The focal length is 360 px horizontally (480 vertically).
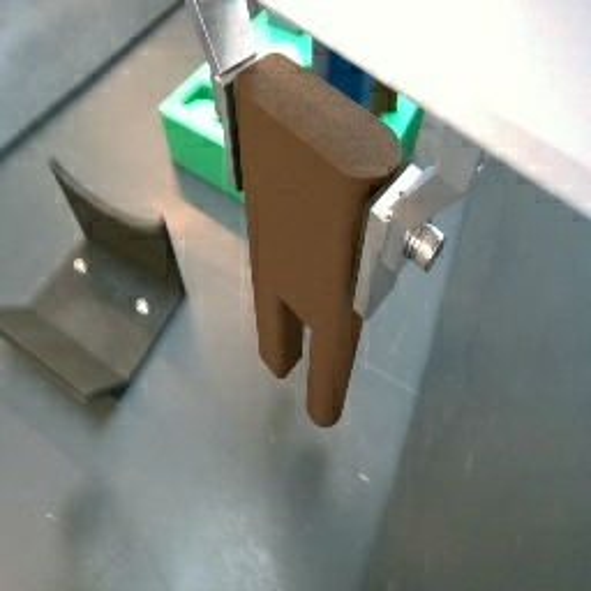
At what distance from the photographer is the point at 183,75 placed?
49.7 centimetres

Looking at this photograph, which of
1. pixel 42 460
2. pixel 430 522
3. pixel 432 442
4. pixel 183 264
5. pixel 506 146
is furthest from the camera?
pixel 183 264

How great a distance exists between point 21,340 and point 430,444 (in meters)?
0.303

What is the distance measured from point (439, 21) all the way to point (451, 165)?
30 millimetres

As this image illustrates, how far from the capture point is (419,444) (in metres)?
0.251

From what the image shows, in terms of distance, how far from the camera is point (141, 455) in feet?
0.874

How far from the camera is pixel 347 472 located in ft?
0.854

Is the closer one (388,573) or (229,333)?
(388,573)

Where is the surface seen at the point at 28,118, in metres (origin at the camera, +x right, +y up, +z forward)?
(-0.320, 0.163, 0.439)

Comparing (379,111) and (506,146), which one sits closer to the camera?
(506,146)

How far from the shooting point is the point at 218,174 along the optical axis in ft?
1.244

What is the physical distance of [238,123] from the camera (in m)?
0.135

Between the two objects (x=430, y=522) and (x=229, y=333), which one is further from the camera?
(x=229, y=333)

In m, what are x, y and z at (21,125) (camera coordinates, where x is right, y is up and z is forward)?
(-0.324, 0.155, 0.433)

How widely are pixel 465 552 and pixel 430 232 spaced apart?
15.5 cm

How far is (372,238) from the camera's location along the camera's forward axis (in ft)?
0.358

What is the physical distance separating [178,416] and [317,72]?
22.7 centimetres

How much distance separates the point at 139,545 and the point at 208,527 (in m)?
0.046

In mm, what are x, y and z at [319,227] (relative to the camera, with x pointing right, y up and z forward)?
(11, 18, 125)

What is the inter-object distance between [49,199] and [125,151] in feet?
0.299

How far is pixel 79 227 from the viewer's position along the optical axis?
0.370 meters

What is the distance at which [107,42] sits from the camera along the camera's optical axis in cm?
50.7

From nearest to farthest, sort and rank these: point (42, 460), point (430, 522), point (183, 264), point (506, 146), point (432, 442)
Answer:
point (506, 146), point (430, 522), point (432, 442), point (42, 460), point (183, 264)
